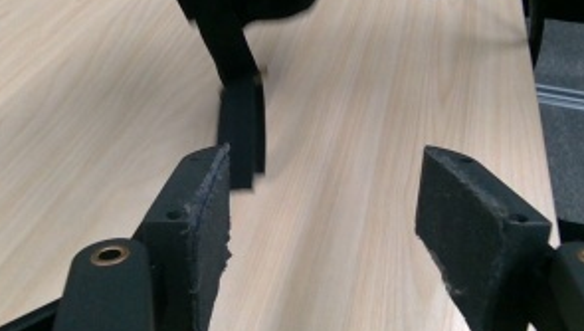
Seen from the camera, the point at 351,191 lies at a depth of 26.4 cm.
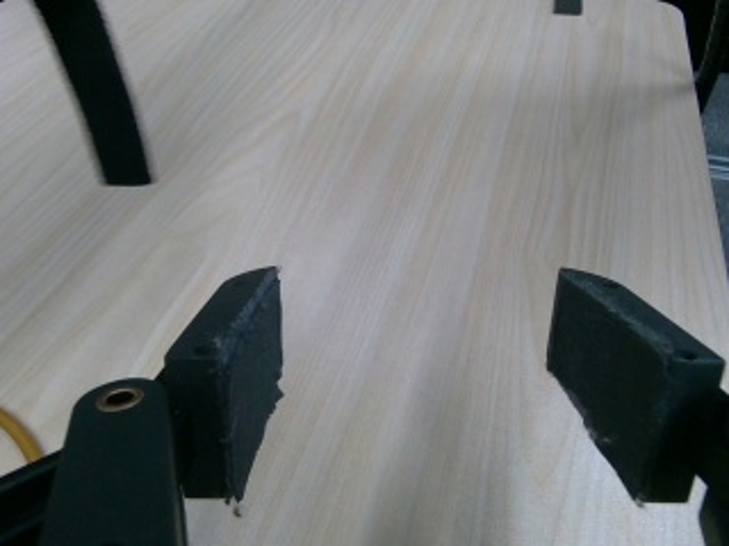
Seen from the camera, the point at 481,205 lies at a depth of 24.9 cm.
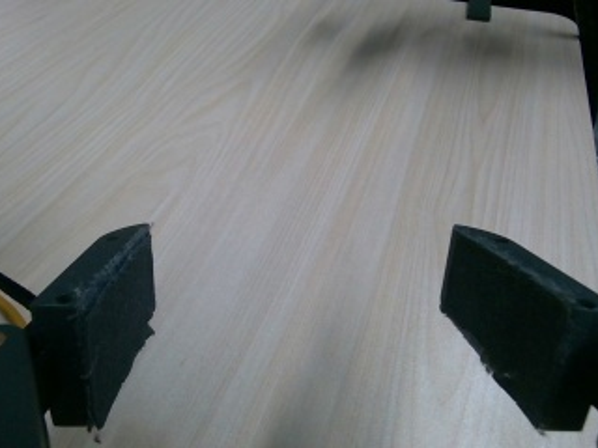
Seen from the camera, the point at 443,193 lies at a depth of 24.1 cm.
